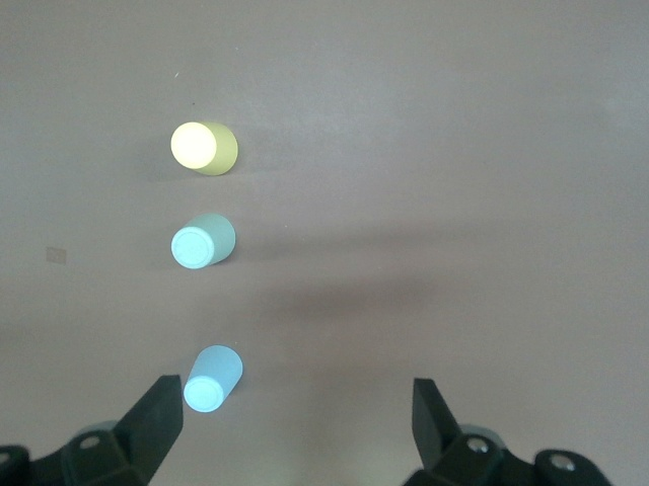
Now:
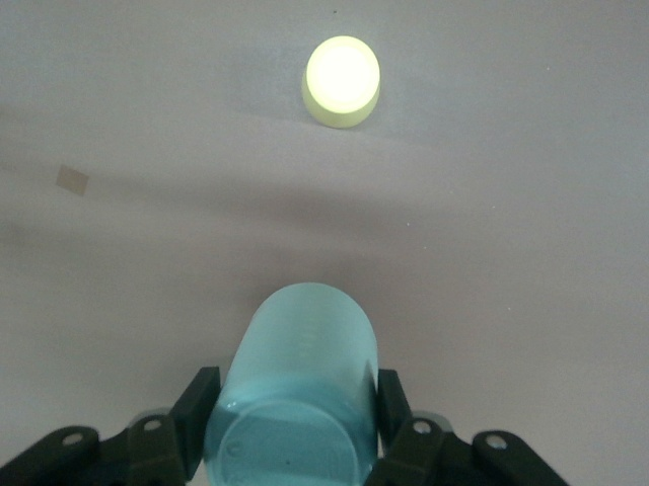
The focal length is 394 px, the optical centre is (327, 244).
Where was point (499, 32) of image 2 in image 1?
[302, 86]
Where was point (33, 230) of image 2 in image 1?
[38, 296]
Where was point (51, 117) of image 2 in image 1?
[33, 218]
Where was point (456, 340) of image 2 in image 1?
[350, 301]
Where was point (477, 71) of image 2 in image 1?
[296, 114]
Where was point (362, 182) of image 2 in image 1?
[245, 206]
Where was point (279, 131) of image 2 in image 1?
[180, 187]
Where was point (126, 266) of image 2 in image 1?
[105, 306]
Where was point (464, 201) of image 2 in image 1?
[319, 200]
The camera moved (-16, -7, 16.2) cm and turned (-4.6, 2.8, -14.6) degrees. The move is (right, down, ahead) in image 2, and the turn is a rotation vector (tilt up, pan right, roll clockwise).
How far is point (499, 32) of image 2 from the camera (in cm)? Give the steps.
Same point in image 1: (302, 86)
Lens distortion: small
Corrected for the turn = (302, 86) rotated by (4.6, -2.8, 14.6) degrees = (328, 44)
Parallax in x = 328 - 499 = -171 px
Pixels from centre = 328 - 327 = 1 px
Depth = (focal length * move right - pixels from centre * move ahead) / parallax = (394 * (-16) - 1 * 16.2) / (-171) = (-6304 - 16.2) / (-171) = -6320.2 / (-171) = 37.0 cm
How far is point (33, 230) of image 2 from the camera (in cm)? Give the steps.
Same point in image 1: (38, 296)
Lens distortion: small
Corrected for the turn = (38, 296) rotated by (4.6, -2.8, 14.6) degrees = (7, 186)
Parallax in y = 186 - 230 = -44 px
Pixels from centre = 186 - 244 = -58 px
Depth = (focal length * move down - pixels from centre * move ahead) / parallax = (394 * (-7) - (-58) * 16.2) / (-44) = (-2758 - (-939.6)) / (-44) = -1818.4 / (-44) = 41.3 cm
